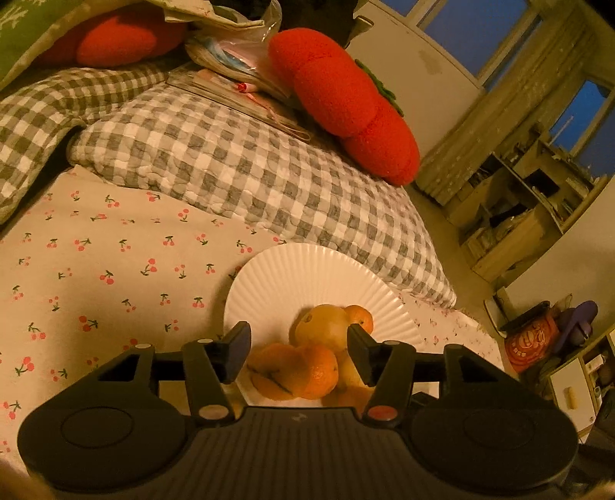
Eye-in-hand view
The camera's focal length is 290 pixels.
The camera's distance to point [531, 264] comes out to 1.62 m.
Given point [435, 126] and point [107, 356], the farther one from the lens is point [435, 126].
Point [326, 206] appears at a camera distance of 0.34 m.
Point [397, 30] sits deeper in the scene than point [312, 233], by 1.12 m.
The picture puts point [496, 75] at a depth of 1.53 m.
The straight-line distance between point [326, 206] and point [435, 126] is 2.21 m.
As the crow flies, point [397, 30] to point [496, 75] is 0.91 m.
